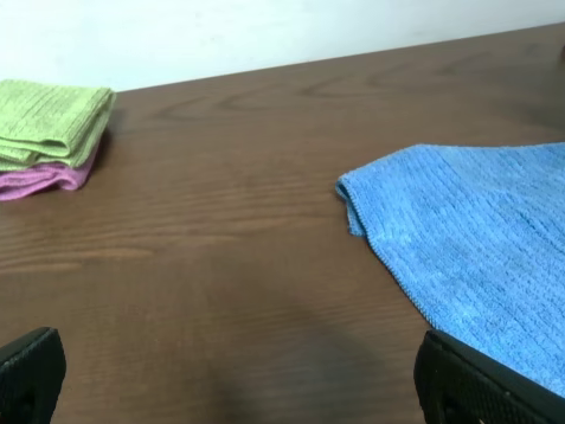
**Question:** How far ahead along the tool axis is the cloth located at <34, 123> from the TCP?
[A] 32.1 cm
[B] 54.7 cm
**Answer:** A

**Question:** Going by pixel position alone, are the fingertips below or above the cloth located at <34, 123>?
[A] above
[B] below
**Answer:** B

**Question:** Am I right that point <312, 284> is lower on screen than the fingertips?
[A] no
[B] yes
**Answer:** A

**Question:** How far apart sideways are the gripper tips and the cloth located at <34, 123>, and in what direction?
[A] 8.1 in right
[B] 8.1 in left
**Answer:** B

